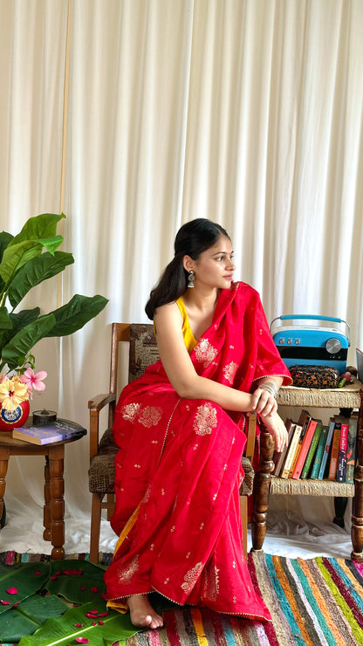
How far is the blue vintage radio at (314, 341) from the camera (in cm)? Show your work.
Edge pixels: (273, 340), (349, 340)
Real size ~ 32.8 cm
Size in pixels = 349 - 273 = 76 px
Focal length ~ 610 px
Distance from the camera = focal length * real size / size in pixels = 610 * 32.8 / 76 = 263.3 cm
